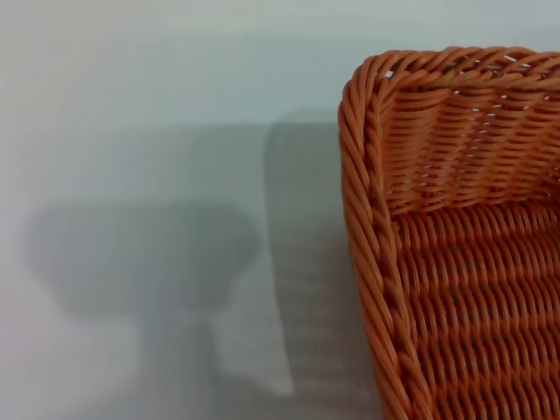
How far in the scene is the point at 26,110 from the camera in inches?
11.00

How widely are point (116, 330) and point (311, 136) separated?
14.8cm

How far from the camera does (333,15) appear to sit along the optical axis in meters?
0.345

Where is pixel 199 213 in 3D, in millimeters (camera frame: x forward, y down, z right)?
(272, 1, -38)

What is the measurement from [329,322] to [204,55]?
167 millimetres

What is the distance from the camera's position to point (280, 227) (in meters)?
0.279

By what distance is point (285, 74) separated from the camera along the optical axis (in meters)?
0.319

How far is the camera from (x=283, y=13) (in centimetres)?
33.6

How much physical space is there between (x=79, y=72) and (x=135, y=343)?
149mm

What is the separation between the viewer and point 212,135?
29.2cm

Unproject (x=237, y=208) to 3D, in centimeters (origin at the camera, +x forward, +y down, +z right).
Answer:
(27.8, -0.2, -1.9)

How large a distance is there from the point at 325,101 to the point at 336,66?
2.8cm

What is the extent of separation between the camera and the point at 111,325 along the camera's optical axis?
0.248 meters

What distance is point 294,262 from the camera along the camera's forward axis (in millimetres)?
273

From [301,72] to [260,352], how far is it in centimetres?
16.7

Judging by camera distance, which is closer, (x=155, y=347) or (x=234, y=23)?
(x=155, y=347)

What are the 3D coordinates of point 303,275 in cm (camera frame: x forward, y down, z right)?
(27.2, 3.2, 1.5)

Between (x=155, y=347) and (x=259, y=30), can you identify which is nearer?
(x=155, y=347)

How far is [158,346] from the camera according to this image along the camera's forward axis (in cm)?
24.7

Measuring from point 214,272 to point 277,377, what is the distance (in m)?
0.059
